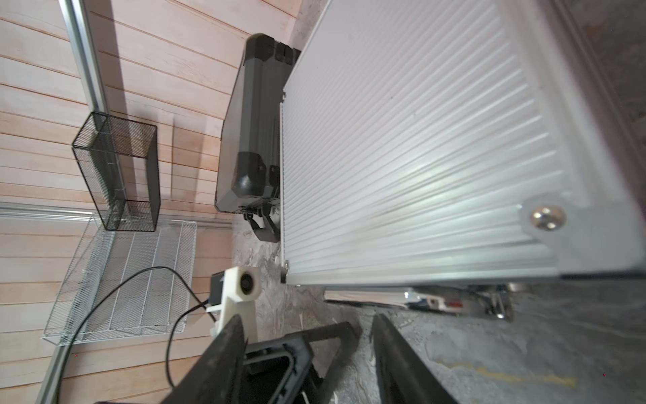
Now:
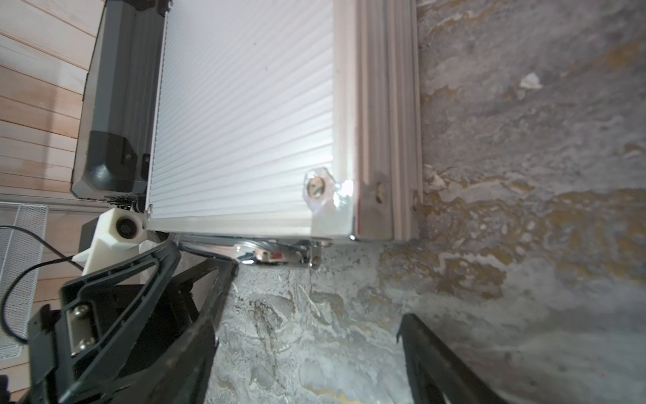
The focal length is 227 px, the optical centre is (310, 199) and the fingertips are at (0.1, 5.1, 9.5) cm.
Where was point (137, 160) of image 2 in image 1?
[266, 170]
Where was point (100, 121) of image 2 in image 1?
[243, 144]
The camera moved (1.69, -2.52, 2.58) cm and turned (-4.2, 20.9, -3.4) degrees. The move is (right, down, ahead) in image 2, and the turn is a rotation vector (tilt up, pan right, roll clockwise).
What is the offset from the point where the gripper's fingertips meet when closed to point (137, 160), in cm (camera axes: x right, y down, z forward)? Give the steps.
In image 1: (266, 170)
Lens distortion: small
Without the rotation = (266, 170) rotated by (4.2, -20.9, 3.4) degrees = (170, 141)
Parallax in x = 170 - 137 = 33 px
Pixels from centre = 170 - 310 = -140 px
Depth = (focal length * move right - pixels from centre * move ahead) / parallax = (227 * 1.69 - (-140) * 2.58) / 33 = (383.63 - (-361.2)) / 33 = 744.83 / 33 = 22.6 cm
Right of the camera ~ -17.3 cm
Down from the camera ~ -3.7 cm
Offset = (right, down, depth) - fingertips = (-17.3, -3.7, 22.6) - (0.1, 5.1, 9.5) = (-17.4, -8.8, 13.1) cm
Between the fingers? no
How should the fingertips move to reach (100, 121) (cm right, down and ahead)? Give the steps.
In image 1: (243, 144)
Lens distortion: small
Without the rotation = (243, 144) rotated by (4.2, -20.9, 3.4) degrees = (139, 105)
Parallax in x = 139 - 100 = 39 px
Pixels from centre = 139 - 310 = -171 px
Depth = (focal length * move right - pixels from centre * move ahead) / parallax = (227 * 1.69 - (-171) * 2.58) / 39 = (383.63 - (-441.18)) / 39 = 824.81 / 39 = 21.1 cm
Right of the camera ~ -19.6 cm
Down from the camera ~ -6.9 cm
Offset = (right, down, depth) - fingertips = (-19.6, -6.9, 21.1) - (0.1, 5.1, 9.5) = (-19.7, -12.0, 11.6) cm
Between the fingers? no
